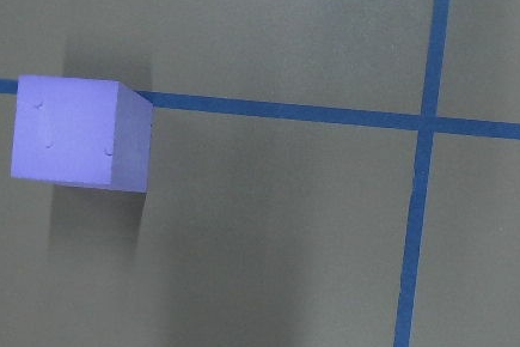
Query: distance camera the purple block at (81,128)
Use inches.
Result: 12.6 inches.
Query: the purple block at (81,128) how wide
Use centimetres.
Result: 8.2 centimetres.
